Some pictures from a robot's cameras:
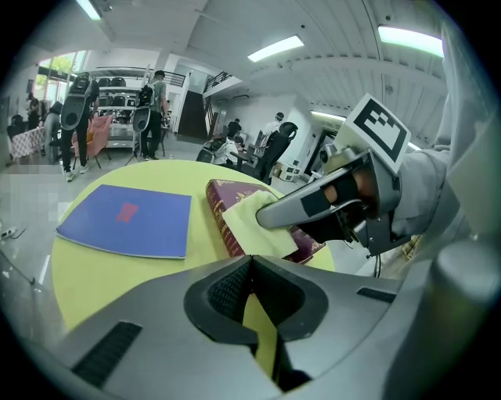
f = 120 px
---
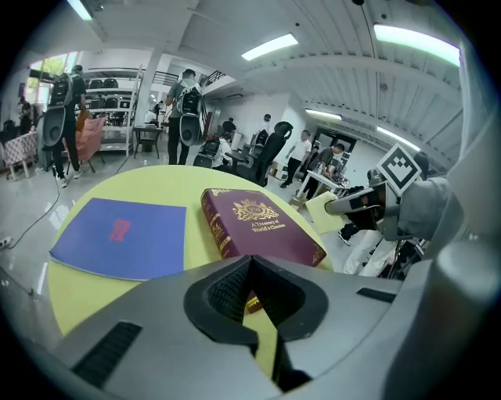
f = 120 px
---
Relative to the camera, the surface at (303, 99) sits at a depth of 324.6 centimetres.
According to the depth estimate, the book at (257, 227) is 18.6 centimetres from the camera.
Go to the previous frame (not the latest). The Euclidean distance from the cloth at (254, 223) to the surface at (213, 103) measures 756.1 centimetres.
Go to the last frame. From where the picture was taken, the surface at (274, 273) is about 7.5 centimetres away.
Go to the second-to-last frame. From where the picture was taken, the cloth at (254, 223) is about 12.9 centimetres away.
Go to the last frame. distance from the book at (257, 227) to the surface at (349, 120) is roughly 518.4 centimetres
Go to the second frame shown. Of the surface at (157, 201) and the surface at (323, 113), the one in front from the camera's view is the surface at (157, 201).
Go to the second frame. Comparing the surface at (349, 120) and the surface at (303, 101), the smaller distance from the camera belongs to the surface at (349, 120).
